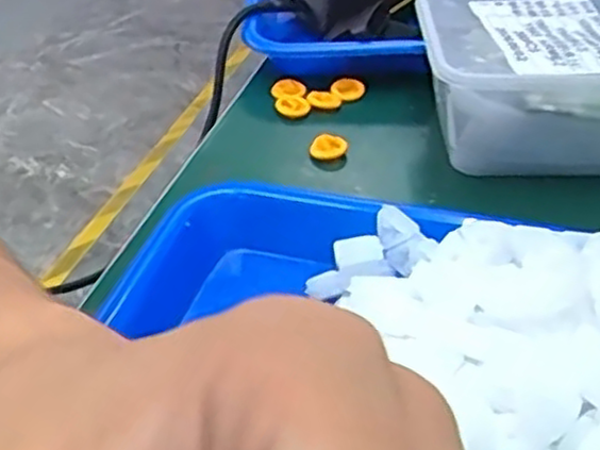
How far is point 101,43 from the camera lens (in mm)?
2136

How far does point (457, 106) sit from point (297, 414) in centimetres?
29.8

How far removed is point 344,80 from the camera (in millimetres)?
459

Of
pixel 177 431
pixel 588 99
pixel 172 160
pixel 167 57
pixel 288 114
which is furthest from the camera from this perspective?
pixel 167 57

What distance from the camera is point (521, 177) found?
393 millimetres

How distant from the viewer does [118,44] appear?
2.100m

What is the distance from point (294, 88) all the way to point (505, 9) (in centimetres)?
12.9

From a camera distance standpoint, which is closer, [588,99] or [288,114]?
[588,99]

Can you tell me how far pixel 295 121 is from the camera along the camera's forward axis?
1.435ft

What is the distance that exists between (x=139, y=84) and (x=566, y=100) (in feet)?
5.685

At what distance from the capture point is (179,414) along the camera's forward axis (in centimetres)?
10.4

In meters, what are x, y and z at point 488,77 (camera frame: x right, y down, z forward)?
(0.086, -0.068, 0.346)

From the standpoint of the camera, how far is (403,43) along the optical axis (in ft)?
1.446

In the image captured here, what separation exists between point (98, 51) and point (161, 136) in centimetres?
58.1

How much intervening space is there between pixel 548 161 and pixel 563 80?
0.168 feet

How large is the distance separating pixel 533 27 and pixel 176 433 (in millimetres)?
354

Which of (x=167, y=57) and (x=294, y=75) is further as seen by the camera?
(x=167, y=57)

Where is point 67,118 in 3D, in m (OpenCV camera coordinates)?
(-0.514, -0.236, 1.740)

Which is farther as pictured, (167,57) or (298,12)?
(167,57)

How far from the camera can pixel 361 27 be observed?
443 millimetres

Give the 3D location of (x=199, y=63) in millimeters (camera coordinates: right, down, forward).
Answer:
(-248, -402, 1924)

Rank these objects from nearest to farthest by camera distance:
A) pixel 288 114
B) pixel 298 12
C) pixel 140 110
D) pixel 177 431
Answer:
1. pixel 177 431
2. pixel 288 114
3. pixel 298 12
4. pixel 140 110

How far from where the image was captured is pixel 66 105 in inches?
70.06
